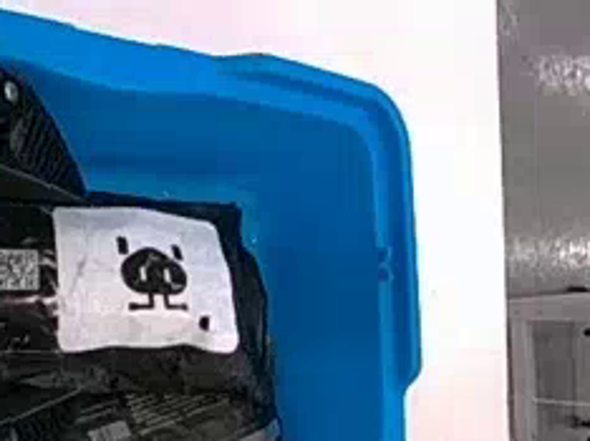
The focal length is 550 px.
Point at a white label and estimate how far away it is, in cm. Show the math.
Pixel: (144, 280)
Edge pixels: (146, 210), (146, 346)
Size in the image = 346 - 210 = 136 px
Actual size ≈ 4.9 cm
Distance from the camera = focal length · actual size / size in the image = 550 · 4.9 / 136 = 19.8 cm
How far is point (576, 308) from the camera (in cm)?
99.2
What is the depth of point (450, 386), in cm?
35.5
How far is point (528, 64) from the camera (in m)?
1.824
